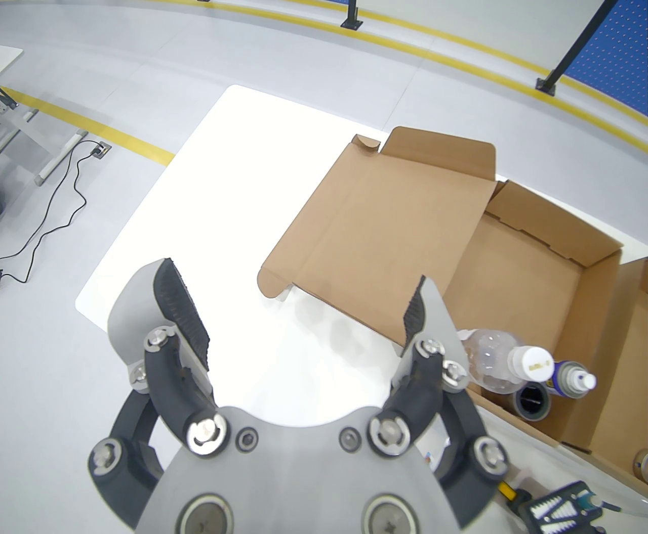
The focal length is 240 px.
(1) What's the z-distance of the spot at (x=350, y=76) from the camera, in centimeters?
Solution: Roughly 162.1 centimeters from the viewpoint.
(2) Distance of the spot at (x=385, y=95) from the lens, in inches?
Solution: It's 61.0 inches away.
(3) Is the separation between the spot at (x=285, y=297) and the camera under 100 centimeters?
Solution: yes
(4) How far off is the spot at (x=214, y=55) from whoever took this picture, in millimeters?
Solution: Its depth is about 1745 millimeters.
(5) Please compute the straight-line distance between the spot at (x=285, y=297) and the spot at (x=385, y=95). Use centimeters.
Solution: Somewhere around 173.5 centimeters.
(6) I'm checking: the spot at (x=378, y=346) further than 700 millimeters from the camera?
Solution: no
